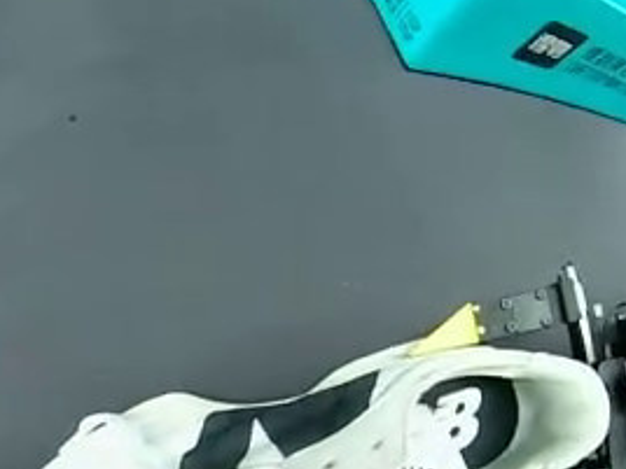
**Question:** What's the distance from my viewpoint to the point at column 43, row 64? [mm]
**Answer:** 272 millimeters

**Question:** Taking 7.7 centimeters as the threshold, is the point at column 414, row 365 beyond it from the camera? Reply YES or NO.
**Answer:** YES

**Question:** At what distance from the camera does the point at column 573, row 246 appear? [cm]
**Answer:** 38.1 centimeters

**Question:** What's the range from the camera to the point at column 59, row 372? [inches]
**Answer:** 8.3 inches

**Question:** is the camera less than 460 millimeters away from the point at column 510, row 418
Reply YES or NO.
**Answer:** YES

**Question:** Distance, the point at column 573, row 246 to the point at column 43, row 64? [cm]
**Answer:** 41.7 centimeters

